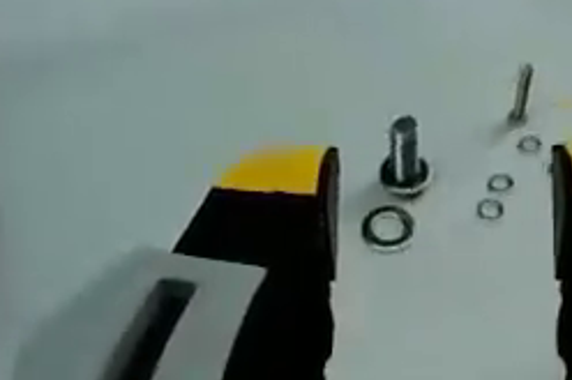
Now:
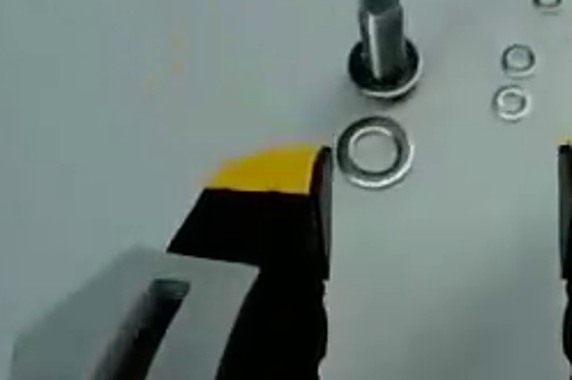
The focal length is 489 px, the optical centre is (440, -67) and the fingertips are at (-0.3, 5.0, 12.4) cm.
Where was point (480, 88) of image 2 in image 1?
[472, 198]
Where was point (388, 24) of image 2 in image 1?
[407, 141]
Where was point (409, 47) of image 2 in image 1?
[422, 162]
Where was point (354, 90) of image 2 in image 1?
[380, 188]
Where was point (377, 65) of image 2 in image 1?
[399, 171]
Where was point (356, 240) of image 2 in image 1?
[370, 293]
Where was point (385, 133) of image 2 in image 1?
[397, 217]
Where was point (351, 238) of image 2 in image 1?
[366, 291]
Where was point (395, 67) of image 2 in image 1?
[410, 175]
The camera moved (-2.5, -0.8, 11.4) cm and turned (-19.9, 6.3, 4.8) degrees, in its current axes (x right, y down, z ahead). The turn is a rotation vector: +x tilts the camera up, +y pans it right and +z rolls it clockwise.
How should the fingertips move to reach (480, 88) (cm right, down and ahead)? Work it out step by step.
Match in image 1: (472, 198)
Lens distortion: too large to triangulate
Estimated depth ≈ 23.8 cm
Right of the camera ≈ 2.1 cm
Down from the camera ≈ 7.9 cm
From the fingertips = (right, down, depth) - fingertips = (2.1, 7.9, 23.8) - (-0.3, 5.0, 12.4) = (2.4, 2.9, 11.4) cm
Would the fingertips close on that exact spot? no
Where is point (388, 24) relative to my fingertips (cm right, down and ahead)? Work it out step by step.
Match in image 1: (407, 141)
Lens distortion: too large to triangulate
Estimated depth ≈ 19.4 cm
Right of the camera = (x - centre x) * depth / focal length = (388 - 440) * 19.4 / 489 = -2.1 cm
Down from the camera = (y - centre y) * depth / focal length = (24 - (-67)) * 19.4 / 489 = 3.6 cm
From the fingertips = (right, down, depth) - fingertips = (-2.1, 3.6, 19.4) - (-0.3, 5.0, 12.4) = (-1.8, -1.4, 7.0) cm
Would the fingertips close on that exact spot? no
